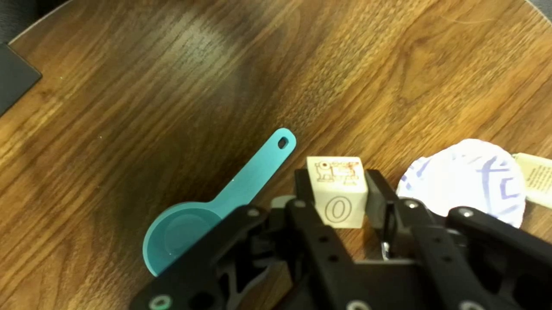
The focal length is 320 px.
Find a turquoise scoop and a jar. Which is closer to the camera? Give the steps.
Turquoise scoop: pixel (226, 201), depth ≈ 23.3 cm
Jar: pixel (535, 177), depth ≈ 29.5 cm
Comparison: 23.3 < 29.5
Closer: turquoise scoop
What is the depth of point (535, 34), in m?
0.298
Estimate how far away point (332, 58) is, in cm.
25.5
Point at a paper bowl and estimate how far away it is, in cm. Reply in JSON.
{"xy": [465, 180], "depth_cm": 30.7}
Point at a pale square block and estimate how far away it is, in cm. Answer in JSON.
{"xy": [339, 204], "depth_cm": 15.5}
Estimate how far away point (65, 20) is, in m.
0.205
